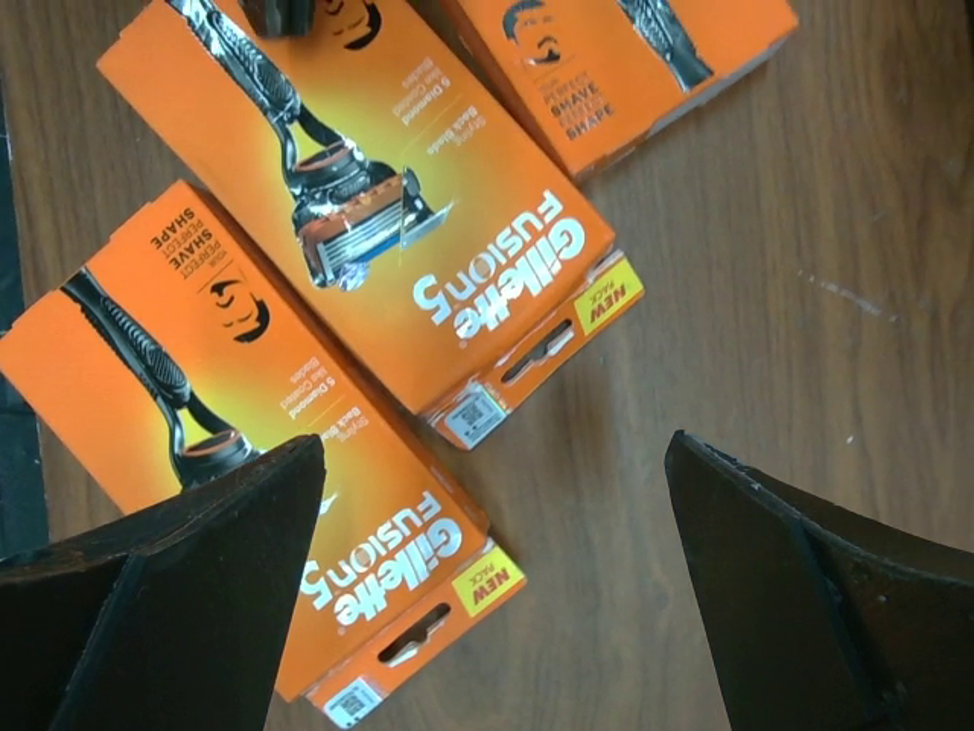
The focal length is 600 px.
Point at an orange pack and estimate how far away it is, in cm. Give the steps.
Location: (417, 220)
Opposite edges: (272, 261), (474, 77)
Span in pixels = √((474 − 272)² + (261 − 77)²) = 273 px
Actual span ≈ 9.9 cm
Distance = focal length × actual span ÷ span in pixels = 600 × 9.9 ÷ 273 = 21.8 cm
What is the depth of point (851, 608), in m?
0.072
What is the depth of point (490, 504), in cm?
24.7
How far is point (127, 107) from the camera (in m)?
0.240
